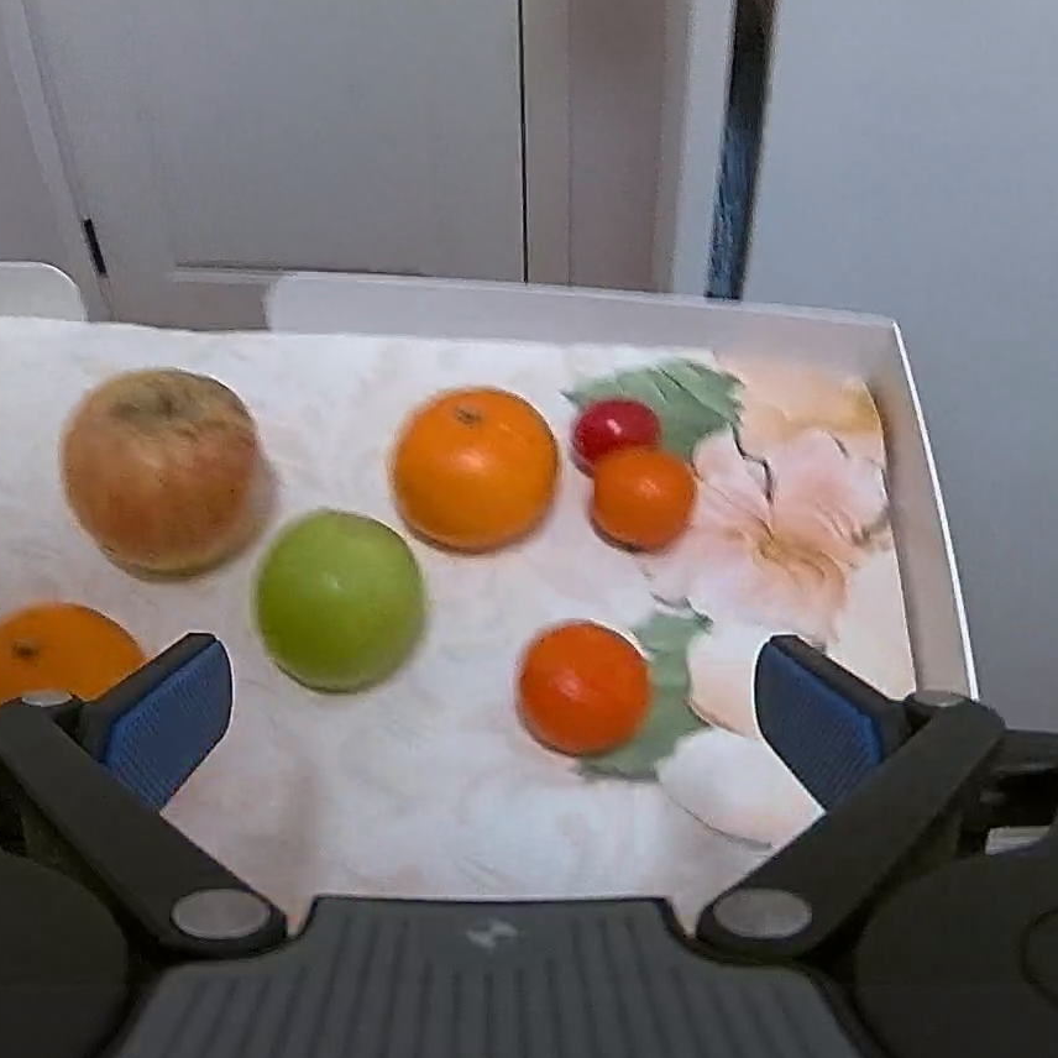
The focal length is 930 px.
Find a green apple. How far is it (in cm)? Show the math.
Location: (338, 600)
Opposite edges: (340, 511), (340, 694)
Span in pixels = 694 - 511 = 183 px
Real span ≈ 5.7 cm
Distance = focal length × real span / span in pixels = 930 × 5.7 / 183 = 29.0 cm
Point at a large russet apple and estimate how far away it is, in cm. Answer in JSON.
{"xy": [162, 470], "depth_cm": 28.5}
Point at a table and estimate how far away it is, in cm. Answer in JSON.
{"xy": [928, 461], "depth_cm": 29.7}
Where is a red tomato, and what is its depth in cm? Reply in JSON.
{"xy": [613, 427], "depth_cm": 34.1}
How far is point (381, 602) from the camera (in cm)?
26.9
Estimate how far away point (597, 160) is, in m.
1.275
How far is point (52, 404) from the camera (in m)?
0.398
